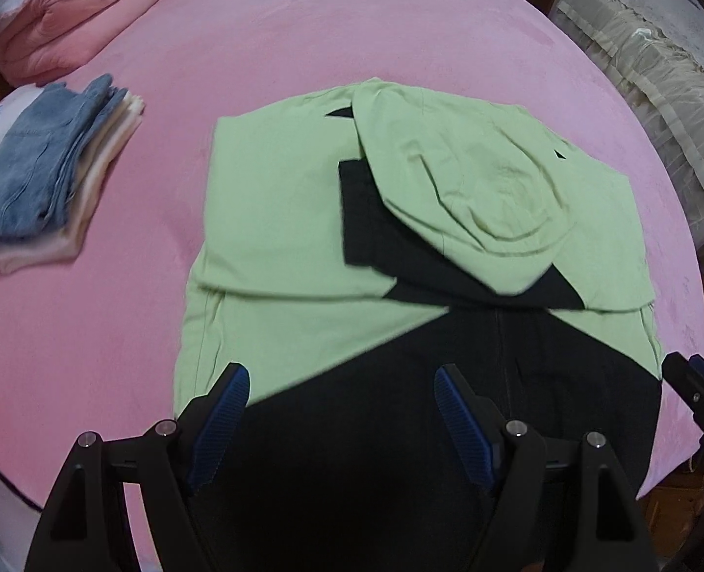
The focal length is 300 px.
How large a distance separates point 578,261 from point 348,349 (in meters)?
0.292

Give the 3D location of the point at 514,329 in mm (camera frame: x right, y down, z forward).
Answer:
(155, 41, 255)

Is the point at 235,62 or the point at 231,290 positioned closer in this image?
the point at 231,290

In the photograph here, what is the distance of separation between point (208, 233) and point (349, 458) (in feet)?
0.818

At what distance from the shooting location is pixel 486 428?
7.3cm

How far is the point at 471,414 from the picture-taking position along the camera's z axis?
0.264 feet

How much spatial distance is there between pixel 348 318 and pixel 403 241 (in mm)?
88

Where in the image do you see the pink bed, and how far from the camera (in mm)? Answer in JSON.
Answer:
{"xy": [105, 316], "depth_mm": 266}

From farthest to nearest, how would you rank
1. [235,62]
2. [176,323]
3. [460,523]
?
[235,62]
[176,323]
[460,523]

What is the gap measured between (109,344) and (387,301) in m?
0.316

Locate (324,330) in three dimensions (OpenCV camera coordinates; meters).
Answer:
(-0.024, 0.038, 0.259)

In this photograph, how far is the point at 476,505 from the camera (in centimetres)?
20.1

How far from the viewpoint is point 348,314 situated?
265 mm

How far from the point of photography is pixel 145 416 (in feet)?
0.779

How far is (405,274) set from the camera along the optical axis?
0.878 feet

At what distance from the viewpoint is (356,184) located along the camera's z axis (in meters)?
0.292

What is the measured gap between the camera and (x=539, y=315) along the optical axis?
260 mm

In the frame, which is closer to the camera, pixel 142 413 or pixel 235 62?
pixel 142 413
